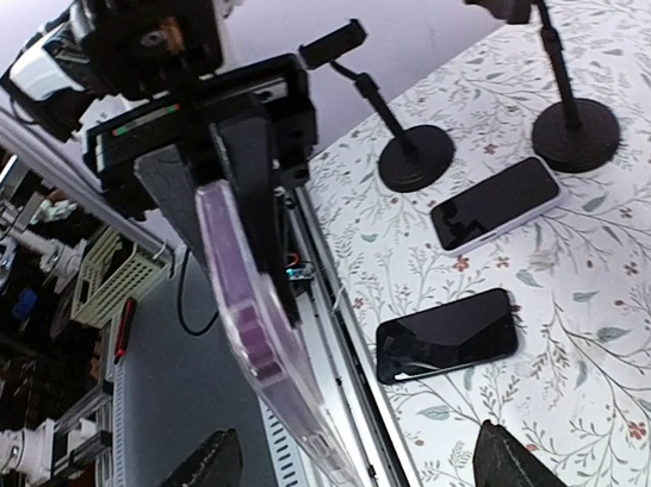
Relative to the phone @ x=470, y=331, is the round-based stand @ x=583, y=149 on the left or the right in the image?
a. left
b. right
Answer:
b
Which vertical direction in the image takes the gripper away from the round-based stand @ x=583, y=149, down or up?
a. up
b. down
Answer:
b
If someone slid the phone @ x=470, y=331 over to the round-based stand @ x=583, y=149, would it travel up or down in the frame?
a. up
b. down
Answer:
a
